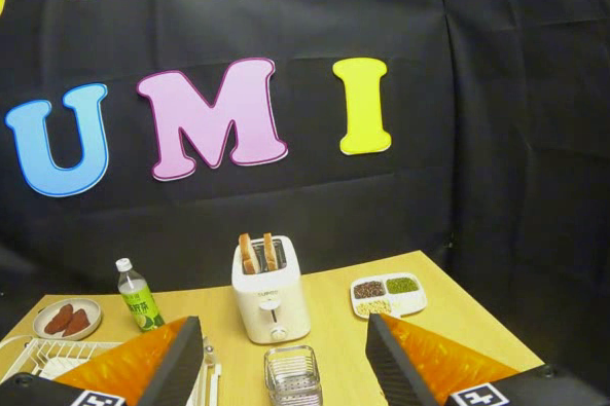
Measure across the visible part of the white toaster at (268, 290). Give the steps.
Actual size ≈ 11.7 cm
Edge pixels: (235, 297), (301, 284)
Size in pixels = sqrt((301 - 235)^2 + (297 - 284)^2) = 67 px
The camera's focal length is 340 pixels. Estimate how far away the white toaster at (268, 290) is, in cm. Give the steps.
Distance = focal length * actual size / size in pixels = 340 * 11.7 / 67 = 59.4 cm
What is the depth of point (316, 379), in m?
0.403
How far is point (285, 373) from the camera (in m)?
0.440
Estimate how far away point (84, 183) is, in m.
0.777
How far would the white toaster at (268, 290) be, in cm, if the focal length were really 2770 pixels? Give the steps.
Distance = focal length * actual size / size in pixels = 2770 * 11.7 / 67 = 483.7 cm
